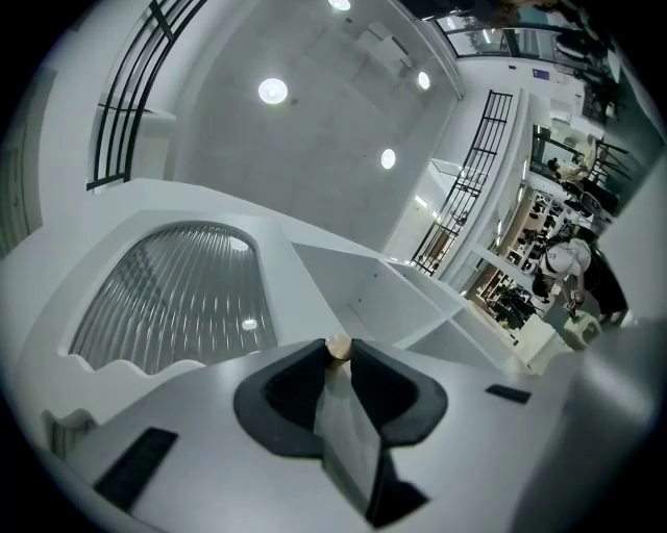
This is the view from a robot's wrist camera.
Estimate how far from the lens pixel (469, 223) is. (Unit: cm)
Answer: 308.8 cm
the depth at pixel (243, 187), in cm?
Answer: 358.5 cm
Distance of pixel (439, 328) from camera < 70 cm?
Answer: yes
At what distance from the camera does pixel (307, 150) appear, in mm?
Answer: 3677 mm
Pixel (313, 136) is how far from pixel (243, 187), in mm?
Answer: 2293 mm
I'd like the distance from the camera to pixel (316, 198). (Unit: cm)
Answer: 461.4 cm
